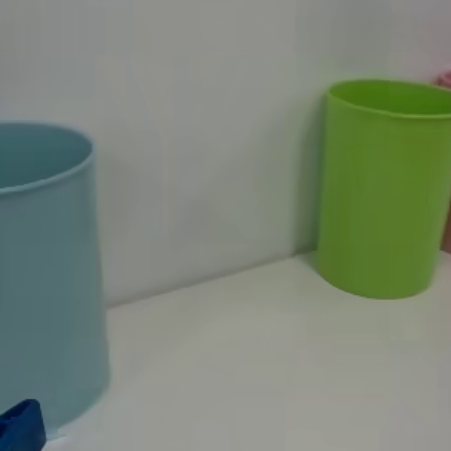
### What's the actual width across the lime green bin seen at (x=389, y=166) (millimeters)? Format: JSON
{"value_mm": 145}

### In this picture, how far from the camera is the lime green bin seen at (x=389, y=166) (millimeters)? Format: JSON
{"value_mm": 616}

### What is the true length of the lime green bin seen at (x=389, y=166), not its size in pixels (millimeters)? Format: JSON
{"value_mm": 262}

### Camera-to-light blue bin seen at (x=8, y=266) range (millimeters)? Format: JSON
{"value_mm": 406}

